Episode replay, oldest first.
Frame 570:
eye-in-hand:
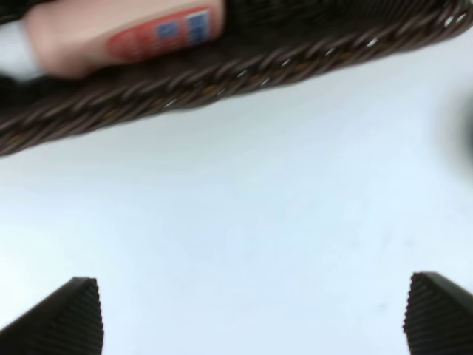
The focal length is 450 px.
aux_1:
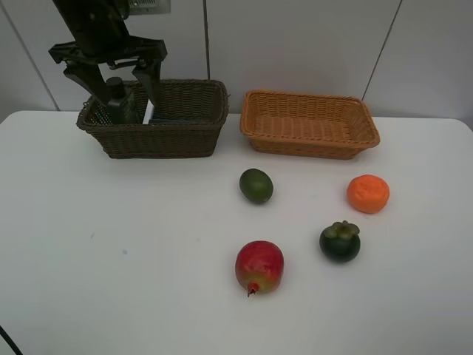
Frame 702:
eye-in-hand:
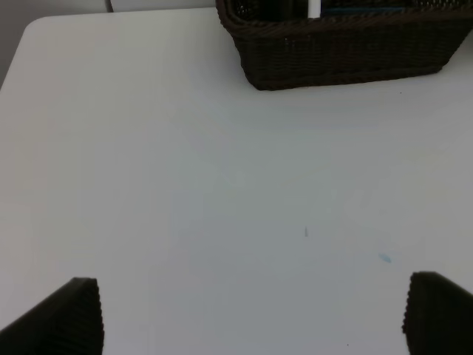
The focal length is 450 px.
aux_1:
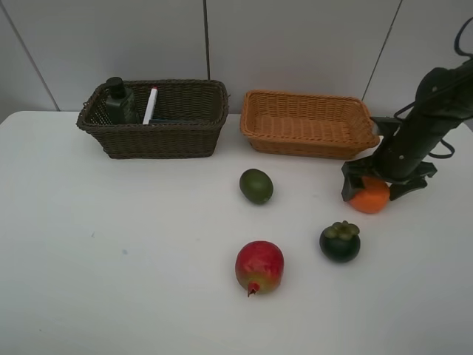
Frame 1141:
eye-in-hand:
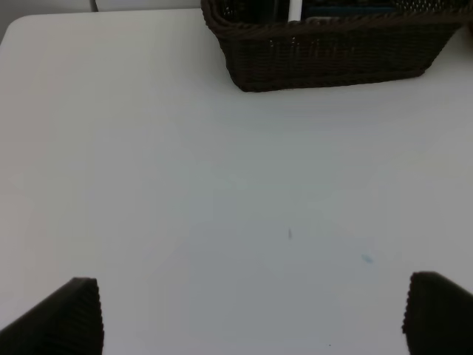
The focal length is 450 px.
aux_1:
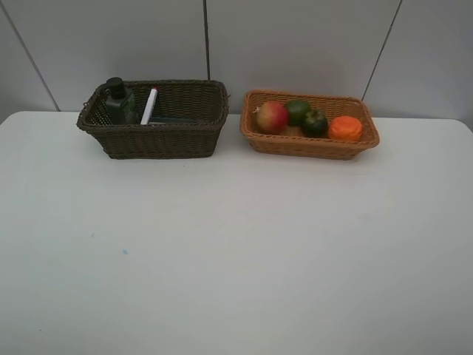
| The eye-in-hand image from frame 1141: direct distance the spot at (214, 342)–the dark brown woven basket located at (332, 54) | 31.4 cm |
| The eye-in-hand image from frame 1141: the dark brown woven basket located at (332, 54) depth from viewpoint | 48.5 cm |
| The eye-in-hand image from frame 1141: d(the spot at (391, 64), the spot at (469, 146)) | 12.1 cm |
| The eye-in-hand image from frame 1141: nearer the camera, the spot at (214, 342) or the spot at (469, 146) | the spot at (214, 342) |
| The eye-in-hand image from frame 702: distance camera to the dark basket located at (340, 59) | 48.9 cm |
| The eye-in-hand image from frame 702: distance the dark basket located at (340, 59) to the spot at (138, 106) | 23.2 cm |
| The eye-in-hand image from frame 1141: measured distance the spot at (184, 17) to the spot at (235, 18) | 8.5 cm |
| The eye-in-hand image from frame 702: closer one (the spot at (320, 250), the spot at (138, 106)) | the spot at (320, 250) |
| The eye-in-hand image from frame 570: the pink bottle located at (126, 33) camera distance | 22.6 cm |
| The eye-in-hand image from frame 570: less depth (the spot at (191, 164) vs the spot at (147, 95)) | the spot at (147, 95) |
